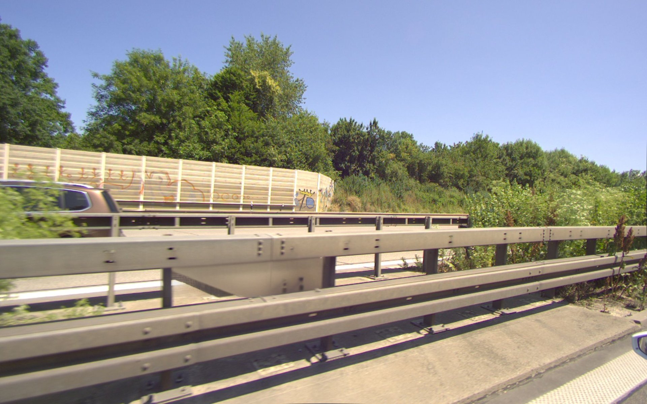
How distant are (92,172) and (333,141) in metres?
23.2

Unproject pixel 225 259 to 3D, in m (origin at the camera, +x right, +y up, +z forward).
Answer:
(-0.69, -0.36, 2.27)

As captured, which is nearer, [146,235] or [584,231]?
[146,235]

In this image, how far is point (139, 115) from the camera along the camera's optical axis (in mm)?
24020

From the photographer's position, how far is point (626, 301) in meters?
5.07

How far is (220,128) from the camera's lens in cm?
2439

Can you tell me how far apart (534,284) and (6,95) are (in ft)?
138

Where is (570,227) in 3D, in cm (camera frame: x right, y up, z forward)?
(368, -33, 500)

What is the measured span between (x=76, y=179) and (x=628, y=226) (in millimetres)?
22700

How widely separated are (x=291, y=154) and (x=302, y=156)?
2278 mm

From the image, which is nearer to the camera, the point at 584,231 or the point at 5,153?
the point at 584,231

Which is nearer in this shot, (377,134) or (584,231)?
(584,231)

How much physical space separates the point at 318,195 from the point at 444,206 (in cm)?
1764

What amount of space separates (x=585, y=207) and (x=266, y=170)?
19660 mm

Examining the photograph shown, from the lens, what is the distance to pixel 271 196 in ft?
78.6

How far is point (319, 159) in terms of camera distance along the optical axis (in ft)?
98.2

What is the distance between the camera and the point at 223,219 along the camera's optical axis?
4465mm

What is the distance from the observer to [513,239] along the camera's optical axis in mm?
4284

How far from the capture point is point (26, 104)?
103 ft

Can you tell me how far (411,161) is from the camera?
4175cm

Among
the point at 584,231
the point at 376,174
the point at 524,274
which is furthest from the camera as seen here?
the point at 376,174

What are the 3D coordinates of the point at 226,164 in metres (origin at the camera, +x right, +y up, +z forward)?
(-6.66, 2.57, 22.14)

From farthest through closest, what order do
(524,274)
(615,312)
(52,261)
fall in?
1. (615,312)
2. (524,274)
3. (52,261)
